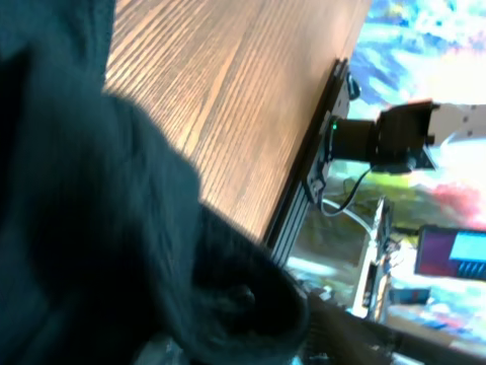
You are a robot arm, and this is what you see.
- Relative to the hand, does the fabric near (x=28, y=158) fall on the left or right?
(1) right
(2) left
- 2
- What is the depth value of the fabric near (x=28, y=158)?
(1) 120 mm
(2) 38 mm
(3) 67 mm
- 1
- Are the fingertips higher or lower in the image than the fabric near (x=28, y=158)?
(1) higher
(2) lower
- 2
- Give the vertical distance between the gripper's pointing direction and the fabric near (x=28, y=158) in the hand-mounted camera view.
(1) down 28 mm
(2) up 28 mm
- 2
